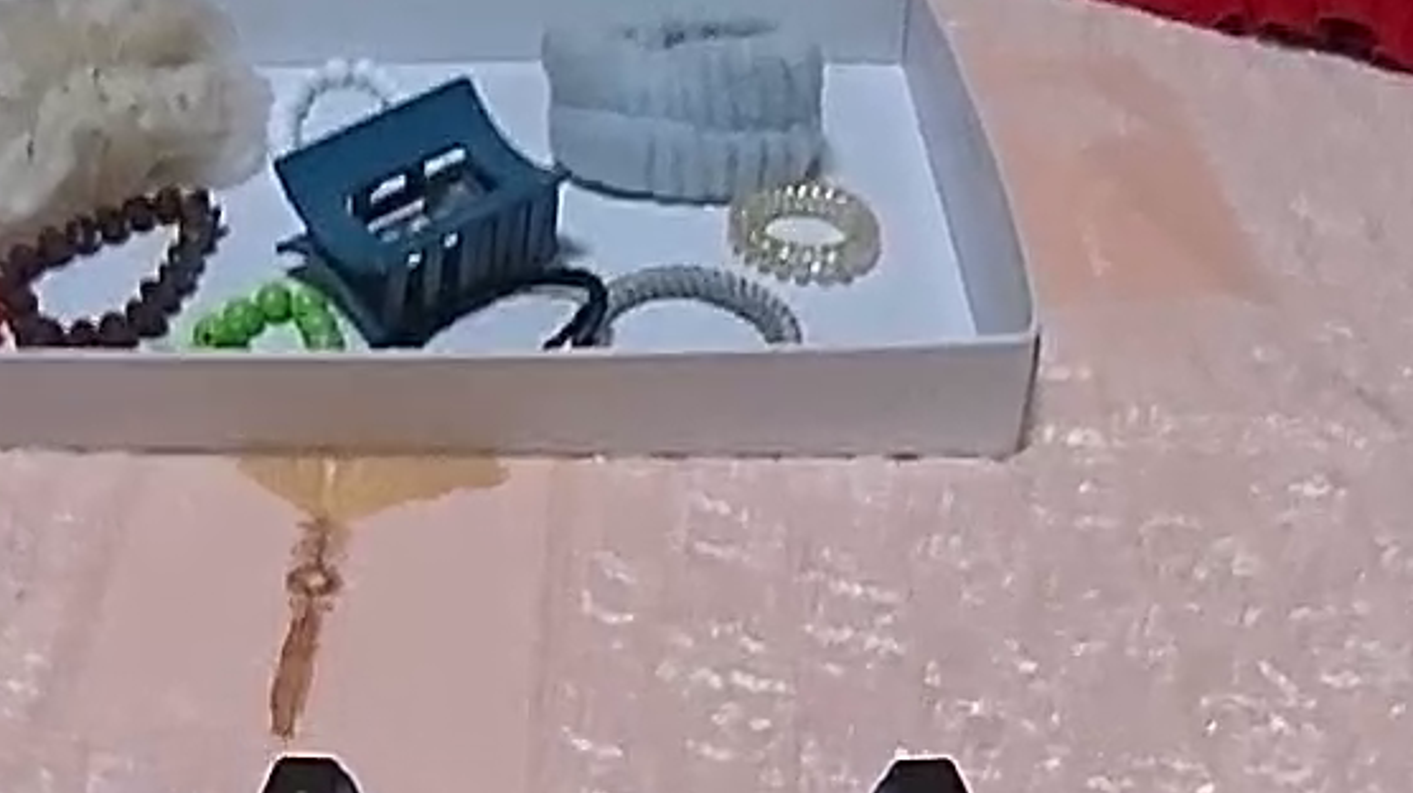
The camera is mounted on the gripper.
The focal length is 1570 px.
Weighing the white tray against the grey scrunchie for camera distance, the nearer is the white tray.
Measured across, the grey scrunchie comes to 52 mm.
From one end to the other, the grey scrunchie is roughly 76 mm.
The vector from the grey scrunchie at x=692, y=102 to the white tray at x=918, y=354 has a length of 120 mm.
